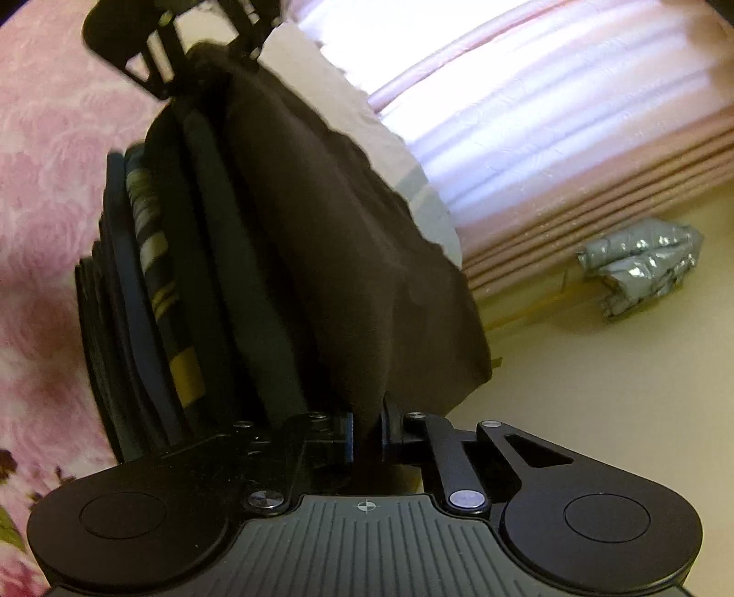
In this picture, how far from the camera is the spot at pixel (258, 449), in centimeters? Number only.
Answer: 8
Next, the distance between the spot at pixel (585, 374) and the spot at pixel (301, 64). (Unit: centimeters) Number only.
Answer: 171
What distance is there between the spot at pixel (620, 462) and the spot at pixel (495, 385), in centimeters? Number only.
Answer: 87
